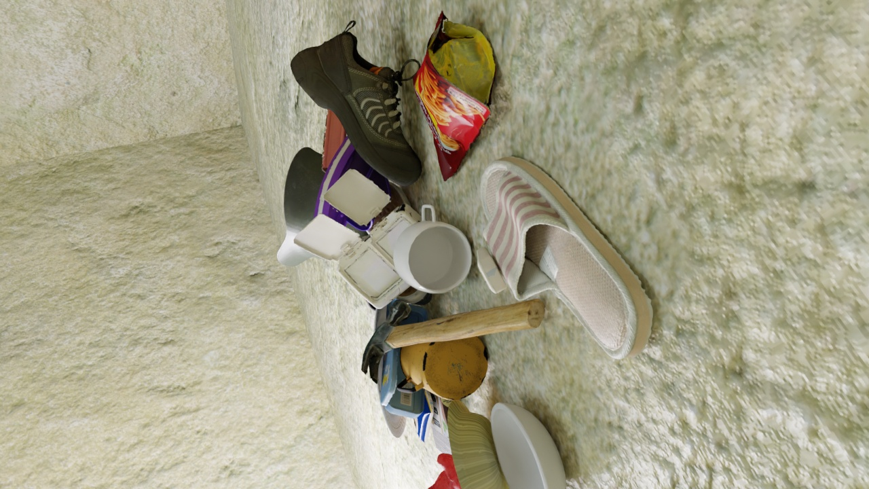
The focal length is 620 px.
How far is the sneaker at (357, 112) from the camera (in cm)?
87.2
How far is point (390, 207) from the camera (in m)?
0.965
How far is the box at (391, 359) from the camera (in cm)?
97.6
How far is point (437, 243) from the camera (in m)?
0.784
